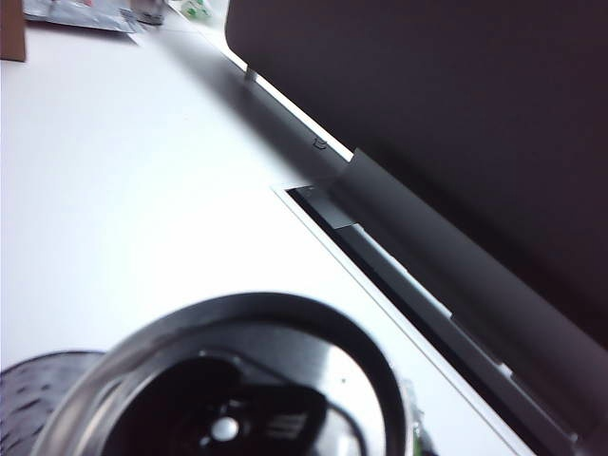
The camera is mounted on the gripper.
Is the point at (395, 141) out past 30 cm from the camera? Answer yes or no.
Yes.

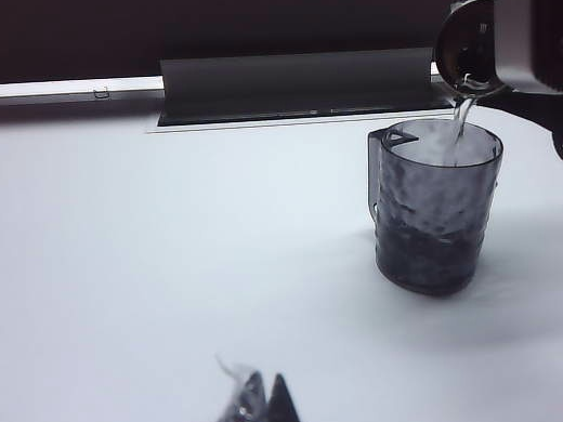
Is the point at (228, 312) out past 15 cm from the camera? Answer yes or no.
Yes.

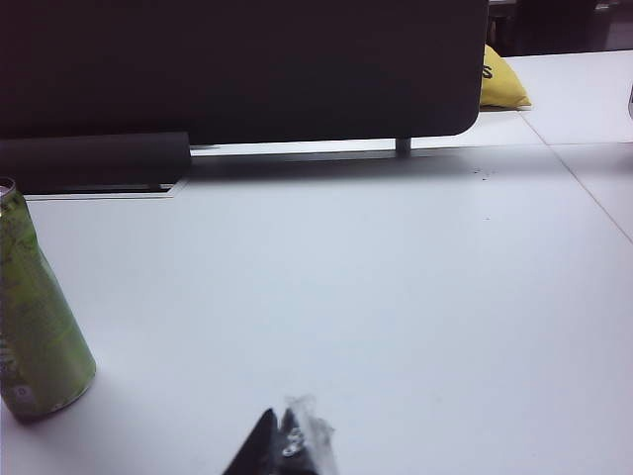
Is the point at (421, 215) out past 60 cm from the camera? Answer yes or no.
No.

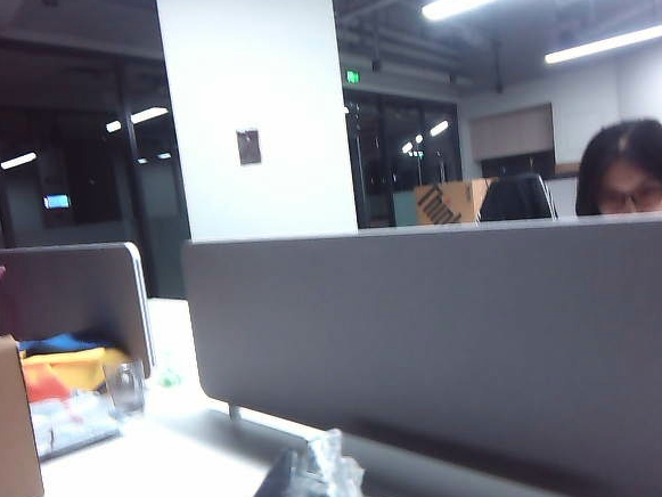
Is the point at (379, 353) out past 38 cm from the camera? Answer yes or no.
Yes.

